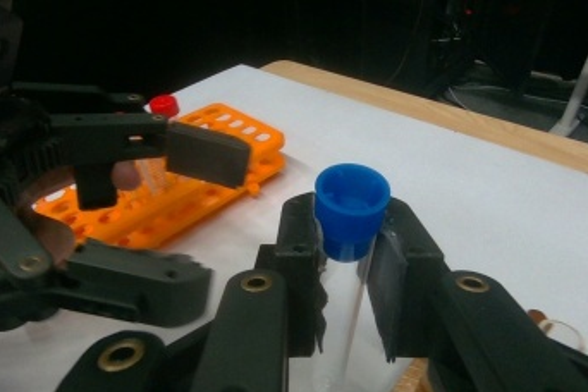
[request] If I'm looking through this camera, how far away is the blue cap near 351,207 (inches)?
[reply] The depth is 2.9 inches.
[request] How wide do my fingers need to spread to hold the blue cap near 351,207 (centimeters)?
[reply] Around 1.3 centimeters, I'd say.
